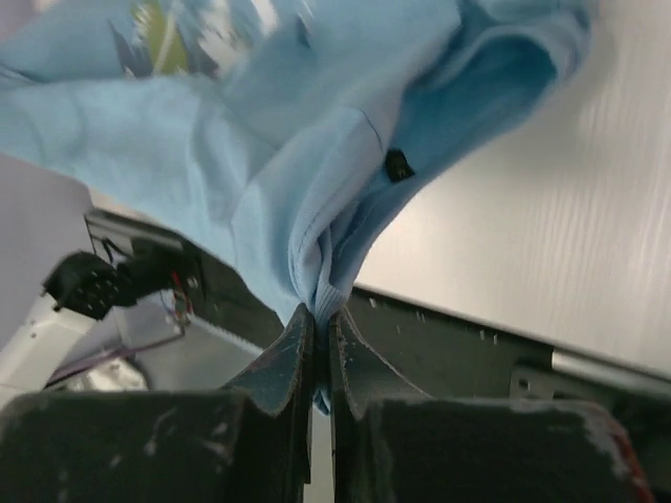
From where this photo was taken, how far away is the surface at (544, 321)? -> Its depth is about 10.9 in.
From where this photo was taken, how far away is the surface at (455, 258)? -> Its depth is about 12.0 in.
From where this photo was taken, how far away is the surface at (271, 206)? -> Its depth is about 6.0 in.
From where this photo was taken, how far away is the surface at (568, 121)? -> Its depth is about 9.0 in.
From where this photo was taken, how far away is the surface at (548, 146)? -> Its depth is about 9.5 in.
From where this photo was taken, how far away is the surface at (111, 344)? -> Its depth is about 34.4 in.
